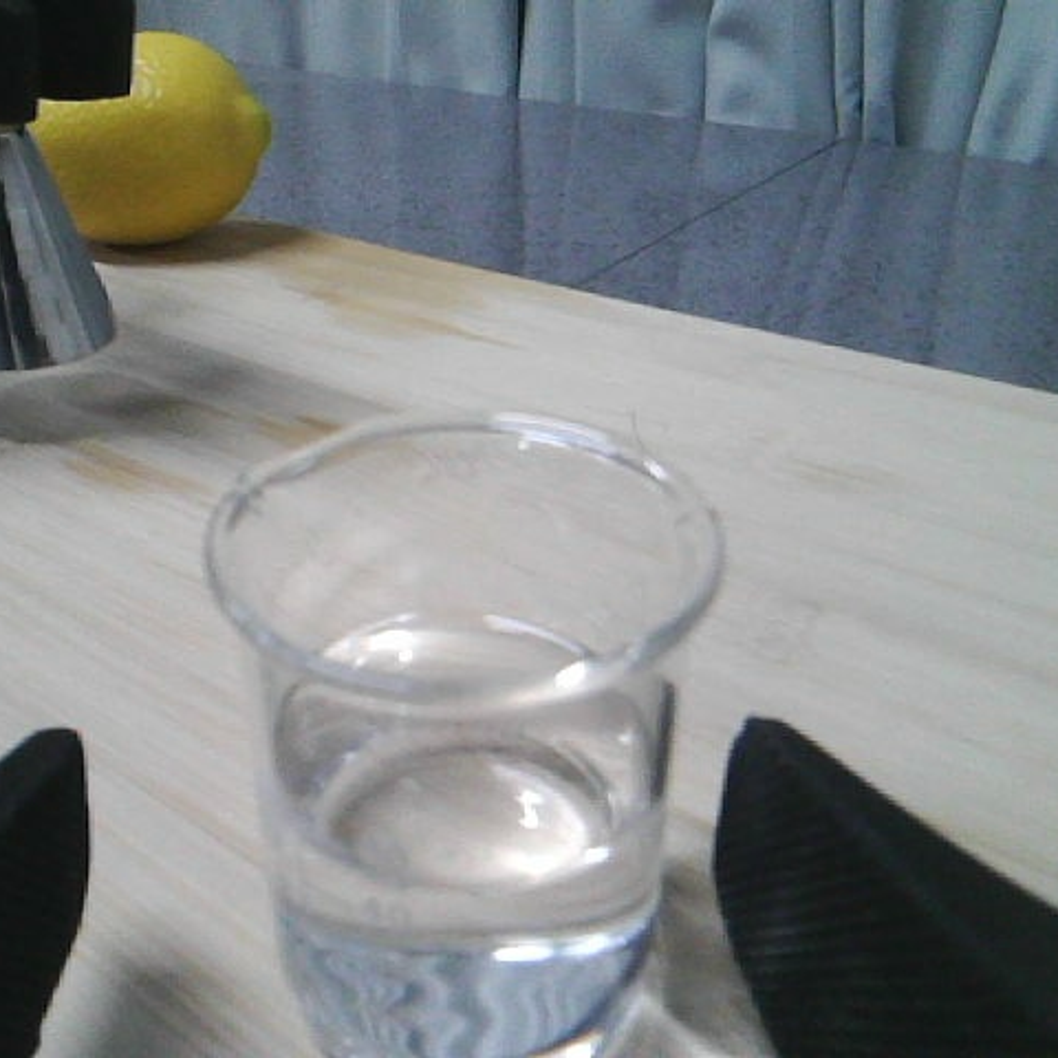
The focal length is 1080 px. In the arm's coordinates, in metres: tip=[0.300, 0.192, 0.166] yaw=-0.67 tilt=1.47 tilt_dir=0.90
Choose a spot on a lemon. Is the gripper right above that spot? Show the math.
Lemon: pixel (155, 164)
Going straight down, the gripper lands at: (432, 959)
Offset right in the image ≈ -0.078 m
Offset up in the image ≈ 0.258 m
Image right, in the arm's axes = (cos(yaw), sin(yaw)) = (cos(-0.67), sin(-0.67)) = (0.784, -0.621)
Image up, in the arm's axes = (-sin(yaw), cos(yaw)) = (0.621, 0.784)
Move = offset right × image right + offset up × image up = -0.078 × (0.784, -0.621) + 0.258 × (0.621, 0.784) = (0.099, 0.251) m
New position = tip + move = (0.300, 0.192) + (0.099, 0.251) = (0.399, 0.443) m
Length of the move = √(0.099² + 0.251²) = 0.270 m
Lined up (within 0.02 m)? 0.270 ≥ 0.02, so no
